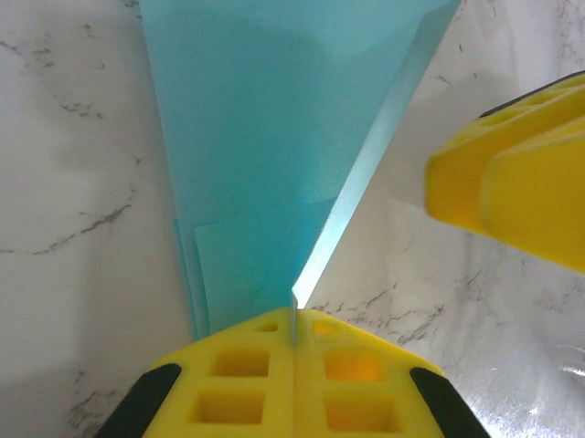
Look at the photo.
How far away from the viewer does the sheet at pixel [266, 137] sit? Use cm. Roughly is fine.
Roughly 10 cm.

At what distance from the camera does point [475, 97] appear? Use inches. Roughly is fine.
Roughly 7 in.

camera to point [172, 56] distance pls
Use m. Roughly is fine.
Roughly 0.08 m.

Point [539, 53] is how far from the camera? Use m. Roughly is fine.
Roughly 0.22 m.

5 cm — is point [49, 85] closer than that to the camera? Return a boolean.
False

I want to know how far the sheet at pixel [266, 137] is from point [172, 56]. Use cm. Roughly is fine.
Roughly 3 cm.

